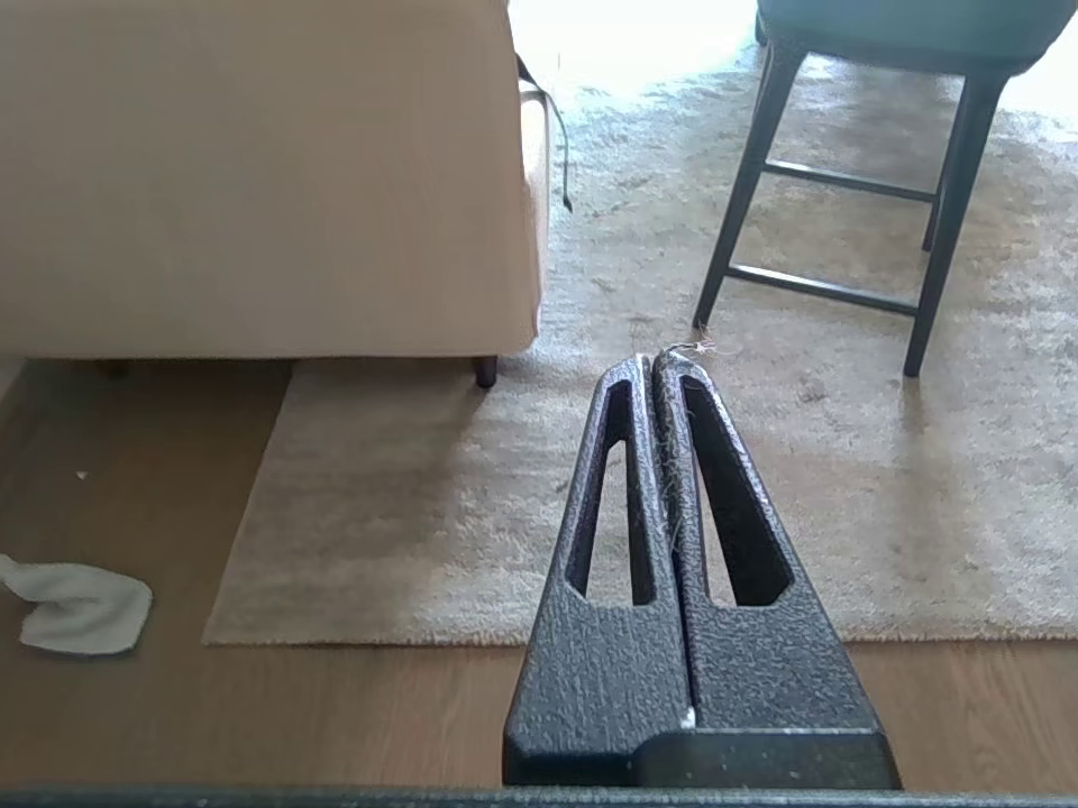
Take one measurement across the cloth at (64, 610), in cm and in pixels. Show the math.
Physical size ~ 12.0 cm
Edges: (60, 653), (70, 562)
Size in pixels = sqrt((70 - 60)**2 + (653 - 562)**2) = 92 px
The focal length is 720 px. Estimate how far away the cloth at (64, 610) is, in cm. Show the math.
Depth = focal length * physical size / size in pixels = 720 * 12.0 / 92 = 93.9 cm
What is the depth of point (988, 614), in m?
0.963
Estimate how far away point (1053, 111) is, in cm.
175.4
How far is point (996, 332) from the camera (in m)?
1.288
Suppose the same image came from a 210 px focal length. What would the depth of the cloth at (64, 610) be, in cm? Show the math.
Depth = focal length * physical size / size in pixels = 210 * 12.0 / 92 = 27.4 cm
